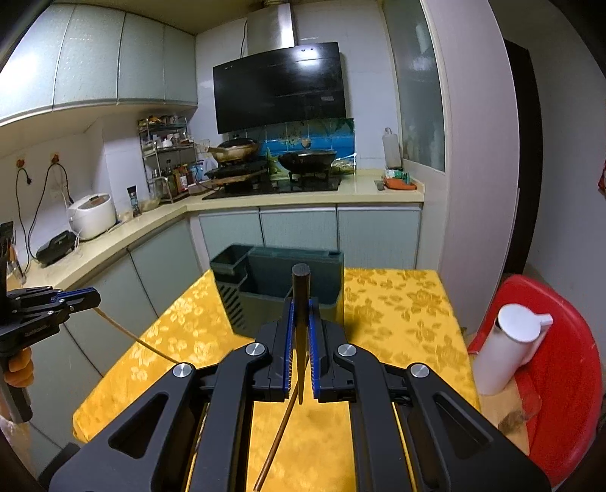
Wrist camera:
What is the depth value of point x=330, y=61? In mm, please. 1043 mm
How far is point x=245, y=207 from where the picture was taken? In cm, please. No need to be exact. 110 cm
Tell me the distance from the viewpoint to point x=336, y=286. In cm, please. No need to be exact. 35 cm
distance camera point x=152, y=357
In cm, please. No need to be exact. 36 cm
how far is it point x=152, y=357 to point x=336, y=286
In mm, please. 387 mm
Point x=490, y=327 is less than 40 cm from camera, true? no
